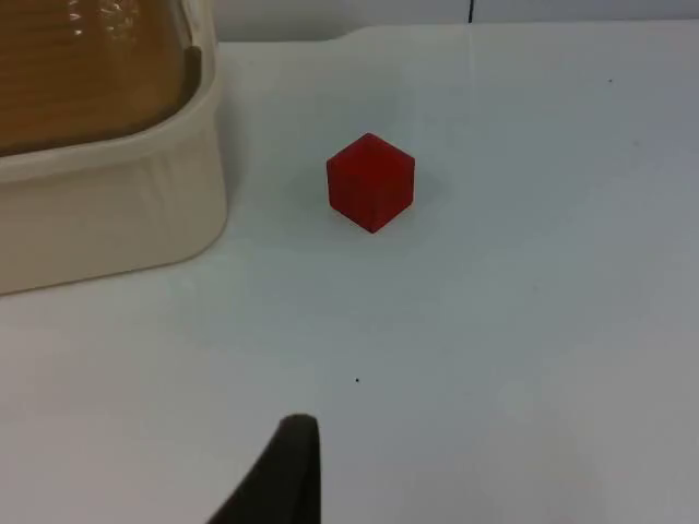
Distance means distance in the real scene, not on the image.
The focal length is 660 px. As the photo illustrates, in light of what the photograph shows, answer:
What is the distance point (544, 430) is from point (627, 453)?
0.159 feet

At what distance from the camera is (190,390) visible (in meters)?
0.44

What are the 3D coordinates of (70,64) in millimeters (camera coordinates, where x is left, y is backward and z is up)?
(161, -389, 125)

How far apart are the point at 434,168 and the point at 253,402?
0.26 metres

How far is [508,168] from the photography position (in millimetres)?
572

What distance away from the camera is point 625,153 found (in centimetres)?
57.8

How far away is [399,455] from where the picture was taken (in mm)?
406

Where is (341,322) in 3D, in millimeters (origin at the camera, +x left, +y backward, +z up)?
(5, -474, -30)

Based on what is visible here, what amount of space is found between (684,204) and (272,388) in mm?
357

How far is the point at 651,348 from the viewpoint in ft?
1.47

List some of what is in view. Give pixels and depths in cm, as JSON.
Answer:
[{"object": "small red cube block", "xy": [370, 181], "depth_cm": 49.6}]

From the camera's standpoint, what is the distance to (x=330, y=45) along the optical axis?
711 millimetres

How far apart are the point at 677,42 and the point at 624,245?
0.31 m

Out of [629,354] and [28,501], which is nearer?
[28,501]

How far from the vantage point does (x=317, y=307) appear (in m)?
0.48

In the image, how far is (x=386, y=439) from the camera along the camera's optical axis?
16.27 inches

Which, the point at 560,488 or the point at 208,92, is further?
the point at 208,92

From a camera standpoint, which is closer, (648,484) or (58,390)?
(648,484)
